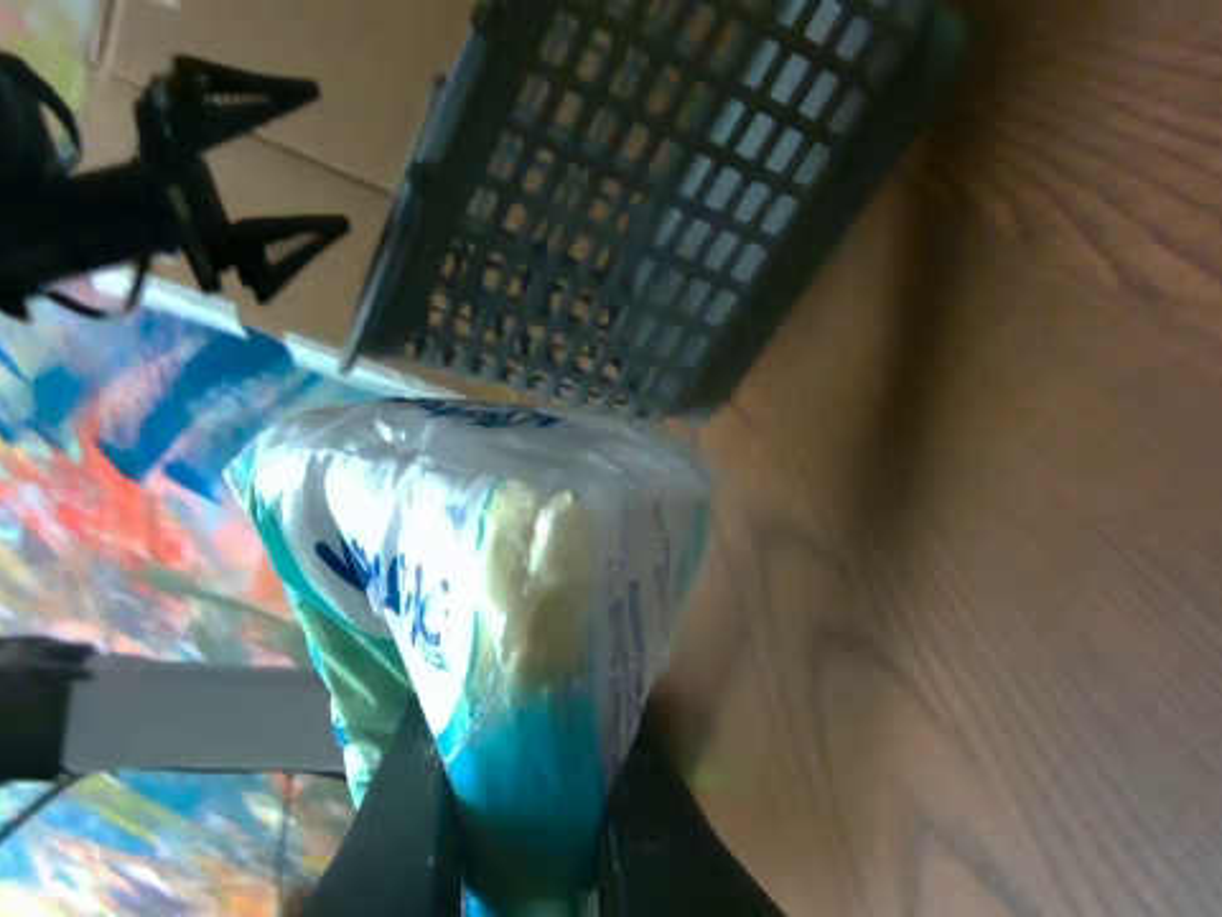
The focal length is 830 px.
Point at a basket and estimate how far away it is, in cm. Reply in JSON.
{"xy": [663, 141], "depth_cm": 49.5}
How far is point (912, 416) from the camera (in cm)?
43.7
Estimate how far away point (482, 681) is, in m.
0.070
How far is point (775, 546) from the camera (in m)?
0.511
